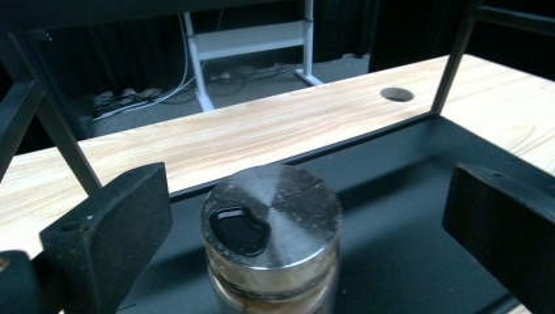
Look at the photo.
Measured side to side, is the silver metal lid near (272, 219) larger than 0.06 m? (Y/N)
N

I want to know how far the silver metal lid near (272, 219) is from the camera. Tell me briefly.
Looking through the camera, the silver metal lid near (272, 219) is about 9.3 cm away.

